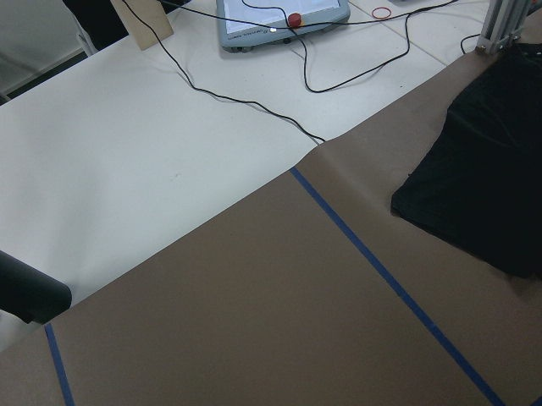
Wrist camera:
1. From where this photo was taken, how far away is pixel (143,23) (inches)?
36.9 in
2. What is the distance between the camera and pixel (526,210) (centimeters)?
48.8 cm
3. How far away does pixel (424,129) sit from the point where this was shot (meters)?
0.581 m
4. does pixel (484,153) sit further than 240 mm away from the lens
yes
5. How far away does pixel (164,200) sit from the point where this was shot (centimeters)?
72.8 cm
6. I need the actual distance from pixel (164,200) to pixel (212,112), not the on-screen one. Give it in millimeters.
224 mm
